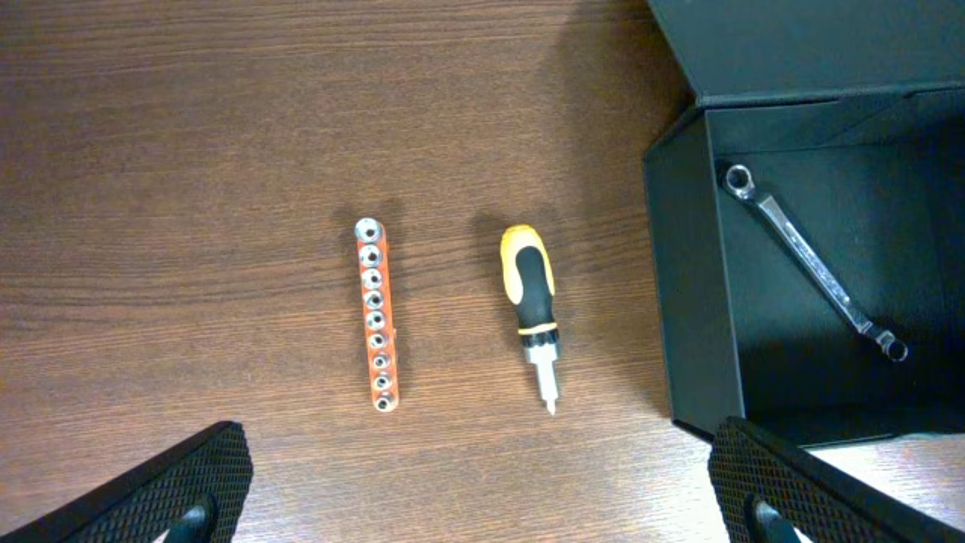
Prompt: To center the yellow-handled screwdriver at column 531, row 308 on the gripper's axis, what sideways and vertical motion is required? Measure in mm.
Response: right: 29, then down: 77

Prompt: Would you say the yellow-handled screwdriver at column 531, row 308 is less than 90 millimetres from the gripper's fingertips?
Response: No

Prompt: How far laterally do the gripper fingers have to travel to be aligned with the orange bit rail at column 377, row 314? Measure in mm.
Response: left: 65

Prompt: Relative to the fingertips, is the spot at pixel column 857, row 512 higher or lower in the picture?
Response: Lower

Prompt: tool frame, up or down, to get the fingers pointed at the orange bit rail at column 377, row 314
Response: down

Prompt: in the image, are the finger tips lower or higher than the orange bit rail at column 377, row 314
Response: Lower

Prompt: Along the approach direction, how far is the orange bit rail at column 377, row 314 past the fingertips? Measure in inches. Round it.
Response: 7

